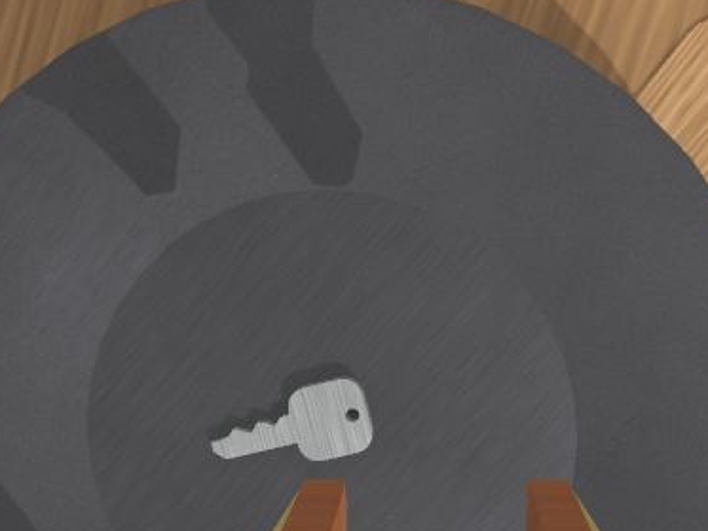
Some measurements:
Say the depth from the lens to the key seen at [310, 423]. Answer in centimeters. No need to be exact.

22

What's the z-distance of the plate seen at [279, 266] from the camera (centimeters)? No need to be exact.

22

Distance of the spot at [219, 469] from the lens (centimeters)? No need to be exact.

23

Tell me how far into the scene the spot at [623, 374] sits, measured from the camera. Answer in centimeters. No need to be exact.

20

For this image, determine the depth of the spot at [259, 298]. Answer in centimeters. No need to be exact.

22

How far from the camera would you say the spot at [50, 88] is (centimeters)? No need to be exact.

21

